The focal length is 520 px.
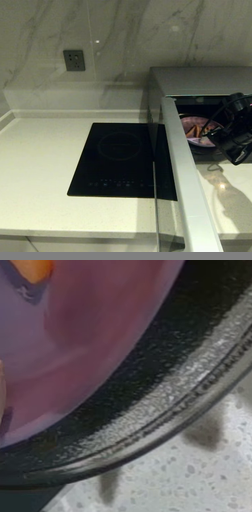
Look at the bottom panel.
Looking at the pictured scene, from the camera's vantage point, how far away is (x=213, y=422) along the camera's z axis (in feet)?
0.684

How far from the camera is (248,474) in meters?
0.207

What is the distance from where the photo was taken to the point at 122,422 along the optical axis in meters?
0.140

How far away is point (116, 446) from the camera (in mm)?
143

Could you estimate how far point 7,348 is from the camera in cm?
15.6

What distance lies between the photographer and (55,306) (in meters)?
0.144

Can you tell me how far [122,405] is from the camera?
13.9 cm

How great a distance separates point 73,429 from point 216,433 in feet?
0.263

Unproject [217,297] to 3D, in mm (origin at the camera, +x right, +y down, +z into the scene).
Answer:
(21, -20, 120)

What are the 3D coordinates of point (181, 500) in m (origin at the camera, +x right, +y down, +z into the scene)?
(0.024, 0.050, 0.227)

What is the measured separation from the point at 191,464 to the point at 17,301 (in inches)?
4.16

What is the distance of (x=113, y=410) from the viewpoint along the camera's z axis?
14.1 cm

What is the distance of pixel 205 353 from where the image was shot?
123 millimetres

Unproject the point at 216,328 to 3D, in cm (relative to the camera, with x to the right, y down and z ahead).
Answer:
(2.1, -1.3, 12.1)
